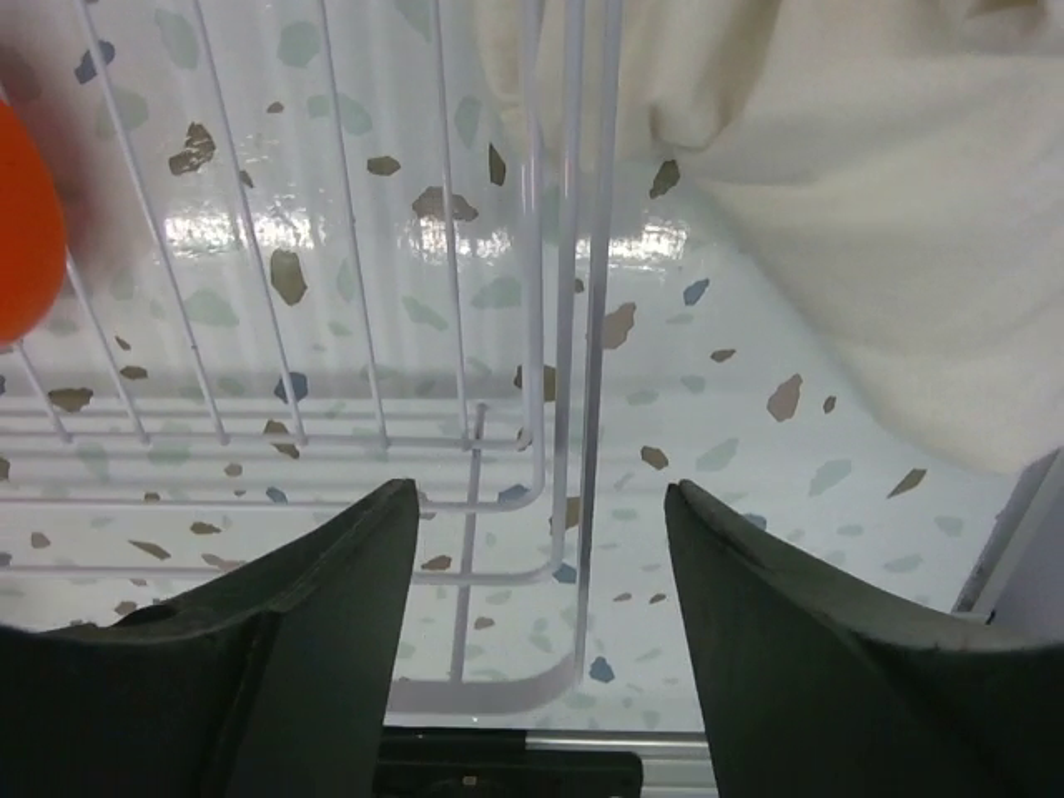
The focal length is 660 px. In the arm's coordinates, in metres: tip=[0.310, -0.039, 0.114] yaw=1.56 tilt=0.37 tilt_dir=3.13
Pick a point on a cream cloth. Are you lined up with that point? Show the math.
Cream cloth: pixel (832, 218)
Going straight down, the gripper lands at: (541, 323)
Error right in the image ≈ 0.074 m
Error up in the image ≈ 0.050 m
Image right, in the arm's axes = (cos(yaw), sin(yaw)) = (cos(1.56), sin(1.56)) = (0.011, 1.000)
Image up, in the arm's axes = (-sin(yaw), cos(yaw)) = (-1.000, 0.011)
Move = error right × image right + error up × image up = 0.074 × (0.011, 1.000) + 0.050 × (-1.000, 0.011) = (-0.049, 0.075) m
New position = tip + move = (0.310, -0.039) + (-0.049, 0.075) = (0.261, 0.036) m
Length of the move = √((-0.049)² + 0.075²) = 0.090 m
Lined up (within 0.02 m)? 0.090 ≥ 0.02, so no
